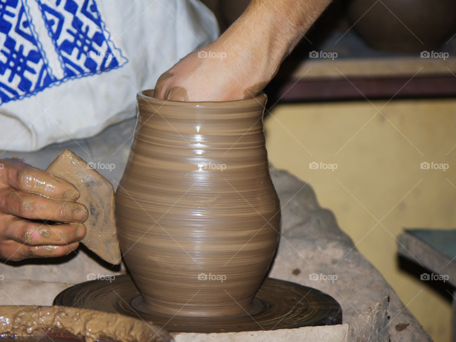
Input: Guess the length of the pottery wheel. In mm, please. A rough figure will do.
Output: 306
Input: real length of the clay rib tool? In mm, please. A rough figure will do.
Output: 135
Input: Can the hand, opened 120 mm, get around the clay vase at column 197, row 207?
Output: No
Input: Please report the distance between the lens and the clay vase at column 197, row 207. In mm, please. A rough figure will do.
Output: 904
